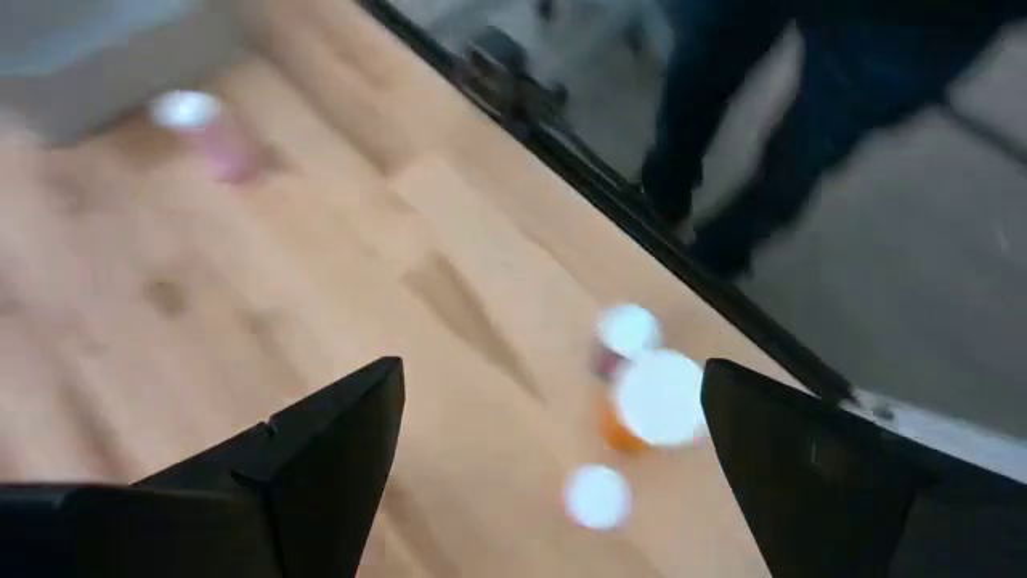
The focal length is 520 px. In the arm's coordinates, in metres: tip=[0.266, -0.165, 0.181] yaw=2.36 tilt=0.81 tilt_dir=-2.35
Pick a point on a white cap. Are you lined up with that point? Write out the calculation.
White cap: at (658, 384)
Spot straight below the gripper: (536, 489)
Gap right in the picture ≈ 0.057 m
Gap up in the picture ≈ 0.039 m
Picture right, in the arm's axes = (cos(yaw), sin(yaw)) = (cos(2.36), sin(2.36)) = (-0.710, 0.704)
Picture up, in the arm's axes = (-sin(yaw), cos(yaw)) = (-0.704, -0.710)
Move = gap right × picture right + gap up × picture up = 0.057 × (-0.710, 0.704) + 0.039 × (-0.704, -0.710) = (-0.068, 0.012) m
Goal = tip + move = (0.266, -0.165) + (-0.068, 0.012) = (0.198, -0.153) m
Distance to move = √((-0.068)² + 0.012²) = 0.069 m
Lined up (within 0.02 m)? 0.069 ≥ 0.02, so no
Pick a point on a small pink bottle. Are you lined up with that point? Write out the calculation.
Small pink bottle: at (186, 111)
Spot straight below the gripper: (536, 489)
Gap right in the picture ≈ -0.211 m
Gap up in the picture ≈ 0.205 m
Picture right, in the arm's axes = (cos(yaw), sin(yaw)) = (cos(2.36), sin(2.36)) = (-0.710, 0.704)
Picture up, in the arm's axes = (-sin(yaw), cos(yaw)) = (-0.704, -0.710)
Move = gap right × picture right + gap up × picture up = -0.211 × (-0.710, 0.704) + 0.205 × (-0.704, -0.710) = (0.005, -0.294) m
Goal = tip + move = (0.266, -0.165) + (0.005, -0.294) = (0.271, -0.459) m
Distance to move = √(0.005² + (-0.294)²) = 0.294 m
Lined up (within 0.02 m)? 0.294 ≥ 0.02, so no
